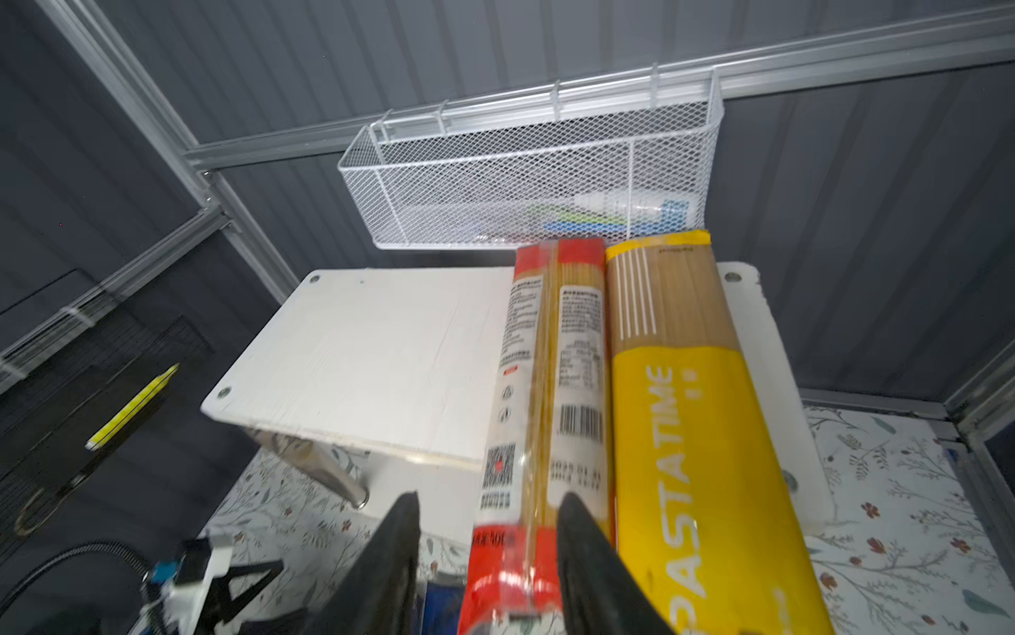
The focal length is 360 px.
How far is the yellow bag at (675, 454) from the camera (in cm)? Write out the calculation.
Real span ≈ 8.9 cm
Edges: (614, 474), (766, 426)
Apparent span = sqrt((766 - 614)^2 + (474 - 426)^2) = 159 px
Distance = focal length * real span / apparent span = 360 * 8.9 / 159 = 20.2 cm
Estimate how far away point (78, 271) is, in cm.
52.8
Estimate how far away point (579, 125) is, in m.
0.393
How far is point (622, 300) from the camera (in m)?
0.283
